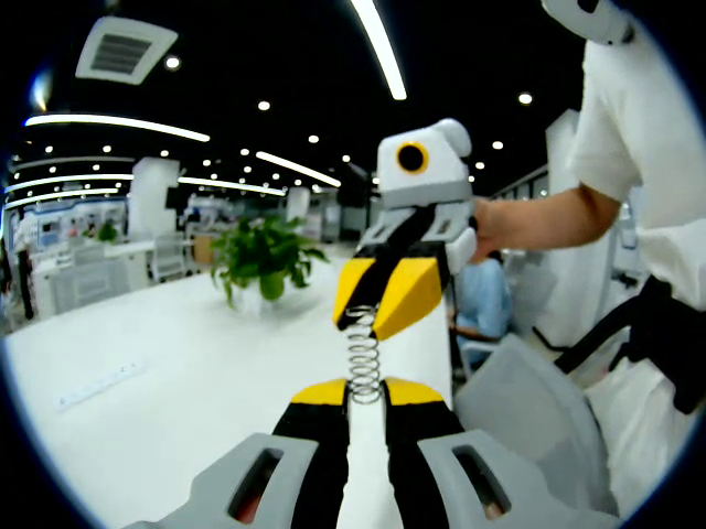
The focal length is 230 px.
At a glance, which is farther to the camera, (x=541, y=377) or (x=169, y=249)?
(x=169, y=249)

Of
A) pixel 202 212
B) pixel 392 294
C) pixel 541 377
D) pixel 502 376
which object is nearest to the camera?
pixel 392 294

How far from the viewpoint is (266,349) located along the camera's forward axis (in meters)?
0.478

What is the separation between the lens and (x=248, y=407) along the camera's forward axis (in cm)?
29.7

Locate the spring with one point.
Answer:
(363, 358)

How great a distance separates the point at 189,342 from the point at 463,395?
60.5 centimetres

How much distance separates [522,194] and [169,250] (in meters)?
6.338

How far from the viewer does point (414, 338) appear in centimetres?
58.7

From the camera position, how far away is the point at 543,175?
3.180 meters

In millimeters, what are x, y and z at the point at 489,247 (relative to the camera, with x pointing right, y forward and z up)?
(143, 232, 25)

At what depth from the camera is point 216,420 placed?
0.816ft

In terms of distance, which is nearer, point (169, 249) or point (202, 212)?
point (169, 249)

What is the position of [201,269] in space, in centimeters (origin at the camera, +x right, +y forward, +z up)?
(-256.2, 314.4, 1.1)

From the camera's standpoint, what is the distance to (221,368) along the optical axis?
14.81 inches

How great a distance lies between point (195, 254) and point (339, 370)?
3934 mm

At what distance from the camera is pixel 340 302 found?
12.2 centimetres

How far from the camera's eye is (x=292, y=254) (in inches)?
24.90

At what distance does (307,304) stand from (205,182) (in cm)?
586.6
